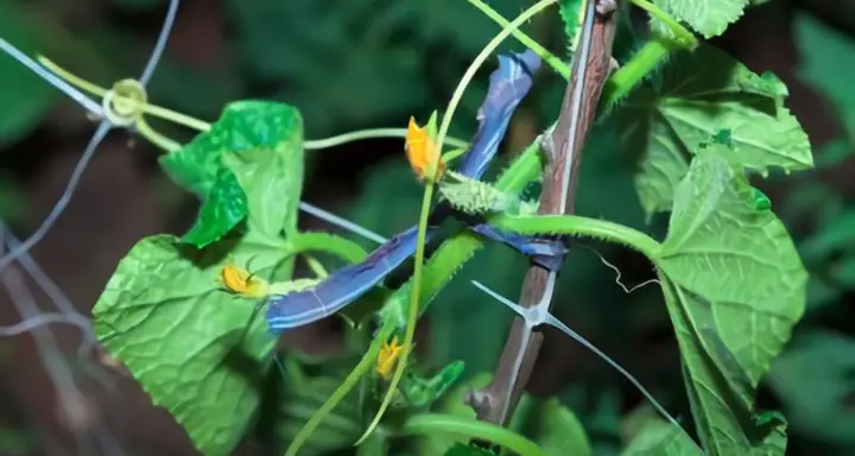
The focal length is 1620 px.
Could you estimate how far the yellow flower at x=422, y=151 is from the camera? The distance between the lens and the yellow flower at x=422, y=151 is 474 mm.
Can you tell how far the green vine stem at x=206, y=127 is from the camera? The camera is separated from the green vine stem at x=206, y=127 by 586 mm.
Who's farther from the camera here, the spot at x=842, y=61 or the large green leaf at x=729, y=301? Depth comparison of the spot at x=842, y=61 and the large green leaf at x=729, y=301: the farther is the spot at x=842, y=61.
Could you estimate how far the white wire at x=552, y=321 is from the camera? The depth of the white wire at x=552, y=321 is 534 mm.
For the spot at x=236, y=195 and the spot at x=790, y=272, whose distance to the camera is larger? Of the spot at x=236, y=195 and the spot at x=790, y=272, the more distant from the viewpoint is the spot at x=236, y=195.
Estimate, in the real 3D scene, the distance from the green vine stem at x=206, y=127 to the white wire at x=552, y=321. distance from the green vine stem at x=206, y=127 to the white wire at x=552, y=321 is roughly 148 mm
Give the 3D distance separating the yellow flower at x=422, y=151 and the spot at x=790, y=272. The actual distance between the yellow flower at x=422, y=151 and the spot at x=790, y=272 is close to 111 mm.
